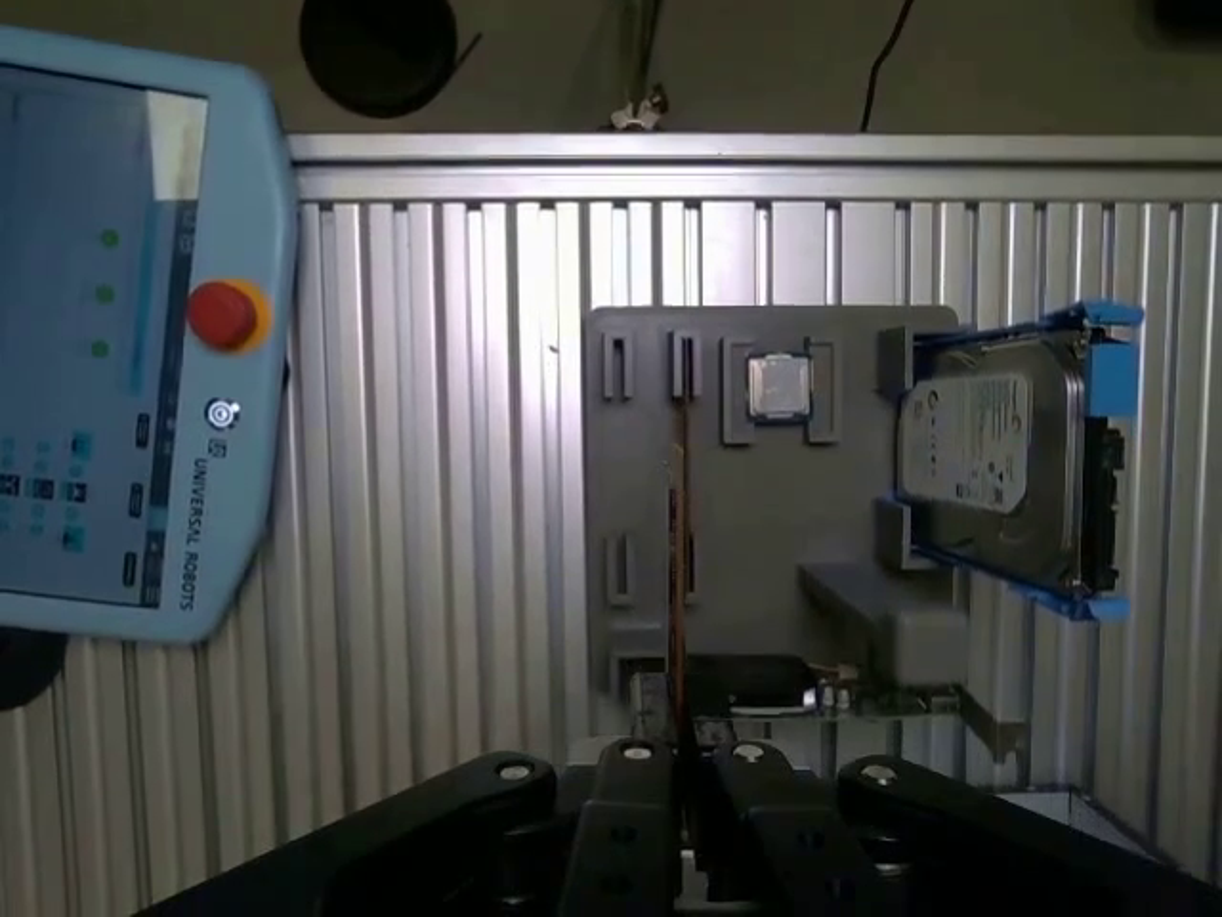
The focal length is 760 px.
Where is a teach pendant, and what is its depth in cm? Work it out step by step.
Pixel: (117, 384)
Endpoints: (148, 52), (148, 640)
Span in the image = 640 − 52 = 588 px
Real span ≈ 29.1 cm
Depth = focal length × real span / span in the image = 760 × 29.1 / 588 = 37.6 cm
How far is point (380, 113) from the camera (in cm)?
117.0
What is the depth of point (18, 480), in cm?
38.0
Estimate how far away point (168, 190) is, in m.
0.369
